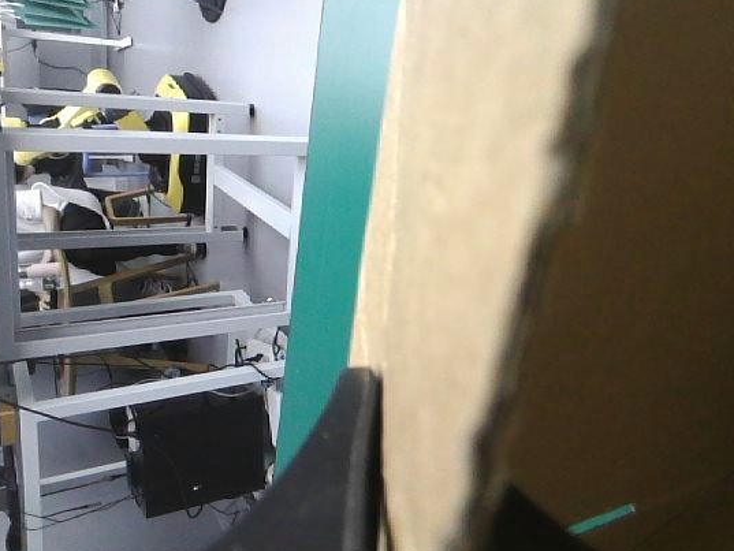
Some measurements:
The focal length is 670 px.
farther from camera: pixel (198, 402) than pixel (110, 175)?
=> No.
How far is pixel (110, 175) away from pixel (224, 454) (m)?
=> My estimate is 1.73 m.
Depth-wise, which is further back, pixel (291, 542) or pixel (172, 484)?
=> The farther one is pixel (172, 484).
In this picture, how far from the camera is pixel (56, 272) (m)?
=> Close to 3.25 m.
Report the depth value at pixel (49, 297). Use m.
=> That's 3.22 m.
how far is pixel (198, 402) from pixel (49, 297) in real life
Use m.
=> Just about 0.98 m.
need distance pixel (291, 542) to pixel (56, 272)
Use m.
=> I get 3.50 m.
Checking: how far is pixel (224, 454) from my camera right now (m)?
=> It's roughly 2.93 m from the lens.
